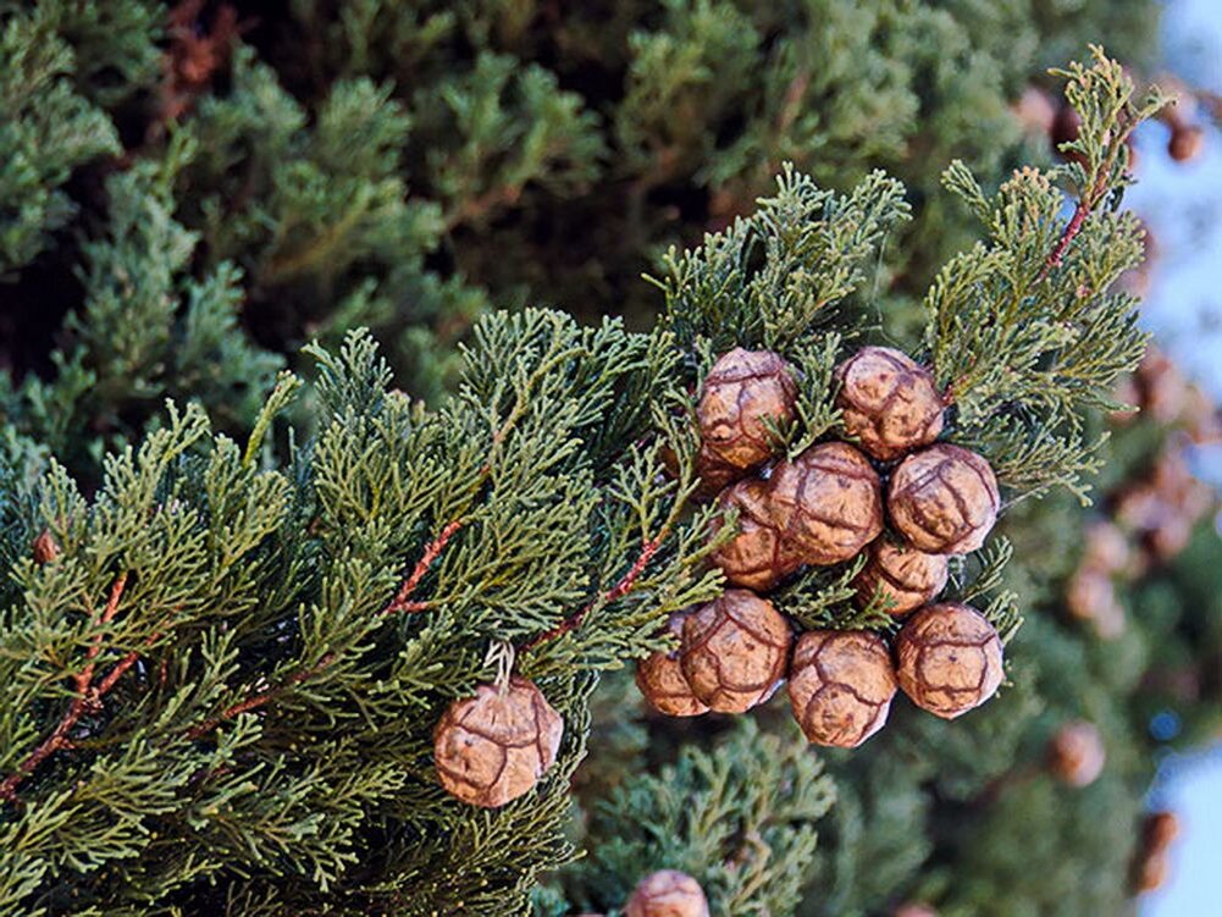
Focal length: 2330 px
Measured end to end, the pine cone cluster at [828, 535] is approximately 9 cm.
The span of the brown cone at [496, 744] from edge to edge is 3 cm.
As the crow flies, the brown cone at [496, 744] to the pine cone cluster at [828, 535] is 9 cm.
